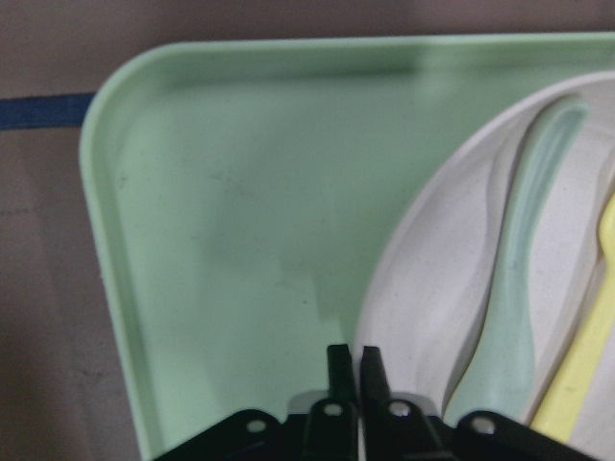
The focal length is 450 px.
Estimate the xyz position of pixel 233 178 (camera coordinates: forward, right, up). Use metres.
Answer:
(0.175, -0.032, 0.020)

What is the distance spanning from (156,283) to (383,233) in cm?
9.8

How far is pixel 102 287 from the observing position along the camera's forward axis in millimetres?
179

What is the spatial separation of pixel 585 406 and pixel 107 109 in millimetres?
247

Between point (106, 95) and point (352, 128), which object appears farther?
point (352, 128)

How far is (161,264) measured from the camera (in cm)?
17.4

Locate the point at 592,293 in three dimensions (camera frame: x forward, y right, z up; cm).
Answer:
(20.3, 12.5, -2.8)

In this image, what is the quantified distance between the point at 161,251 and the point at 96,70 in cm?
6.9

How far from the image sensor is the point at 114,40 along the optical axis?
16.0cm

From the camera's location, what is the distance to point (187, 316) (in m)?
0.181

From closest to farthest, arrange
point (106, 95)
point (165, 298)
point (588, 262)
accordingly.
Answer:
point (106, 95)
point (165, 298)
point (588, 262)

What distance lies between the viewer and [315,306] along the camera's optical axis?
0.199 meters

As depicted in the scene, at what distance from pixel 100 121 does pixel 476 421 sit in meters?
0.149

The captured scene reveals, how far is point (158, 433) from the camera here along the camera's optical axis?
18.7 cm

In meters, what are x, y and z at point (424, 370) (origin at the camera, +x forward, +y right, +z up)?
(0.187, 0.045, -0.058)

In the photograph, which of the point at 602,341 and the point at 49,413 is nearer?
the point at 49,413

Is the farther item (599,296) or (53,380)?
(599,296)

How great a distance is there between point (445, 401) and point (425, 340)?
0.031 meters

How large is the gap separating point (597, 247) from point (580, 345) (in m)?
0.045

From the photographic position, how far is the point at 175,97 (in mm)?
162

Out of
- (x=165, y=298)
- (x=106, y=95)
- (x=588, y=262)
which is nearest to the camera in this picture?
(x=106, y=95)

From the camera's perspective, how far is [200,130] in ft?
0.548

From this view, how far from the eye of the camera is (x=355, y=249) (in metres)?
0.199
